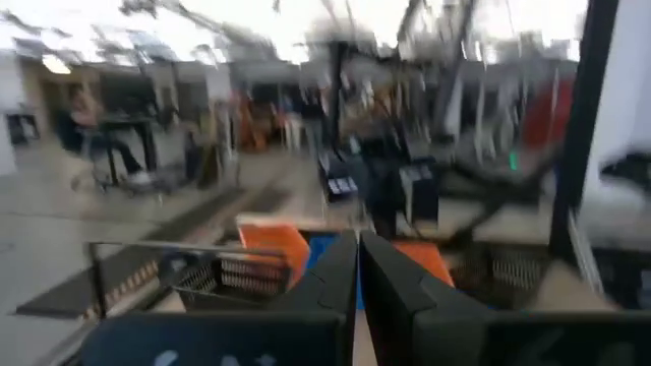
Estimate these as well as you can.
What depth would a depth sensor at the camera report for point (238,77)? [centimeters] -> 360 centimeters
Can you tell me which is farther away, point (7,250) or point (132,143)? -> point (132,143)
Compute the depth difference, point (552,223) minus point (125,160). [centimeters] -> -302 centimeters
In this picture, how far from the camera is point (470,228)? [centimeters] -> 73 centimeters
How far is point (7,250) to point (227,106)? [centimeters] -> 224 centimeters
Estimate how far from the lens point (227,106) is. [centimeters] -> 368 centimeters
